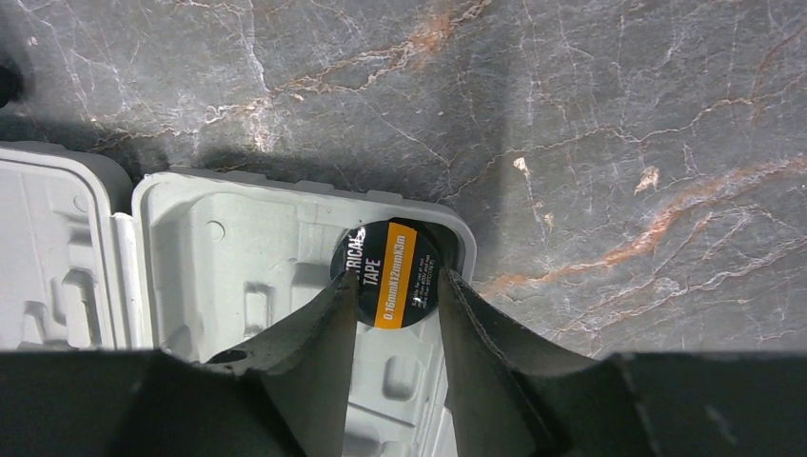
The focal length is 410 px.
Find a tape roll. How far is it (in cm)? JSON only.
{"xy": [384, 249], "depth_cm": 14.5}
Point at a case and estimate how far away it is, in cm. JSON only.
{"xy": [169, 264], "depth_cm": 16.2}
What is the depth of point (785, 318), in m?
0.170
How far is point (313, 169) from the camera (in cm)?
15.8
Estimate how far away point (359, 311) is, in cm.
15.2
